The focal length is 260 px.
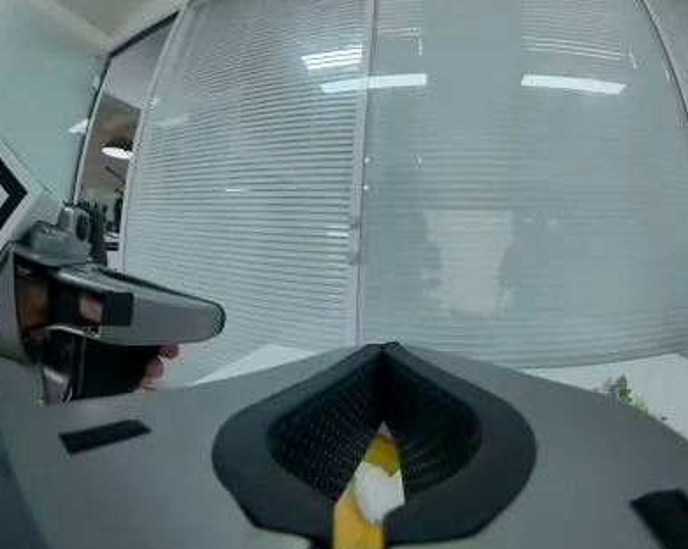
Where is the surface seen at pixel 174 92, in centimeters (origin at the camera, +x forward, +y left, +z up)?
(92.4, 79.2, 74.4)

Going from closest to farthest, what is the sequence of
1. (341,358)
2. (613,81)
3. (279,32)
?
(341,358), (613,81), (279,32)

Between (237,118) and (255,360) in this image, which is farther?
(237,118)

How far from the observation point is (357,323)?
724mm

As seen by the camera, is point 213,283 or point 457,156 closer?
point 457,156

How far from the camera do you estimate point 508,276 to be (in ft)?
1.91

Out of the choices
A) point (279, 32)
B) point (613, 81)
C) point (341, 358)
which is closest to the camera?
point (341, 358)

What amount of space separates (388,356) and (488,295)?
1.976 feet

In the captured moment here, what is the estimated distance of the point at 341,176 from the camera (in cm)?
70.5

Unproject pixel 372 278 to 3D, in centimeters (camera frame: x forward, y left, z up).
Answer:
(70.4, -7.5, -1.0)

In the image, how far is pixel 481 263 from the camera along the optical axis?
0.60m

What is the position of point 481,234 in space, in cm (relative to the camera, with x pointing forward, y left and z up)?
(59.3, -33.9, 9.0)

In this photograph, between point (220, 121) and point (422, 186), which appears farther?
point (220, 121)

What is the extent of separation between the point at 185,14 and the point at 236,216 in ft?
3.98

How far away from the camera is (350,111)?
67.6cm

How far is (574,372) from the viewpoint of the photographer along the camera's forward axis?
50.6 centimetres

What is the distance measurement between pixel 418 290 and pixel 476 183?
0.31 m

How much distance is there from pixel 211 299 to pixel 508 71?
3.821 ft

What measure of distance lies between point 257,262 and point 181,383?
1.998 feet

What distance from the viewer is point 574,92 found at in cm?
43.6

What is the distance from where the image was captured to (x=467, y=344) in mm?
636

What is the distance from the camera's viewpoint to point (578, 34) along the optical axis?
1.263 feet

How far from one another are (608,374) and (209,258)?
1.19m
